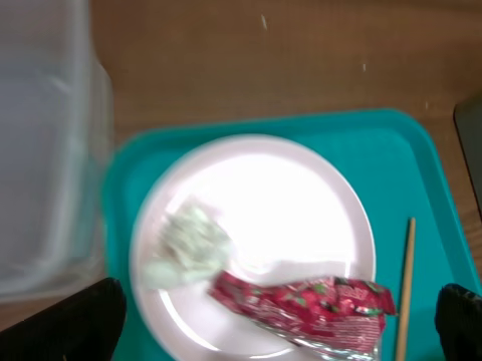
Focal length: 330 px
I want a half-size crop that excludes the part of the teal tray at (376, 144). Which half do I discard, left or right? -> right
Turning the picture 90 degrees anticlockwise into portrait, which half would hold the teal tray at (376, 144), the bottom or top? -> top
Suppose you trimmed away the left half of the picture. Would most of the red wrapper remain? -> yes
